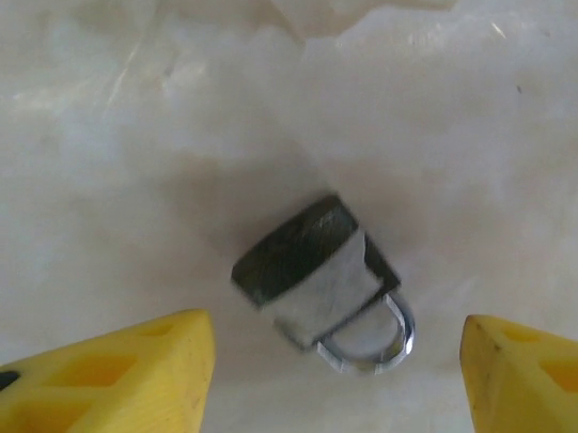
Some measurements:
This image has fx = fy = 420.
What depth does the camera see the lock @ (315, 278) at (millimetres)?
The lock @ (315, 278) has a depth from the camera of 97 mm.

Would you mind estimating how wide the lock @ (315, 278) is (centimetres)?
The true width of the lock @ (315, 278) is 3.2 cm.

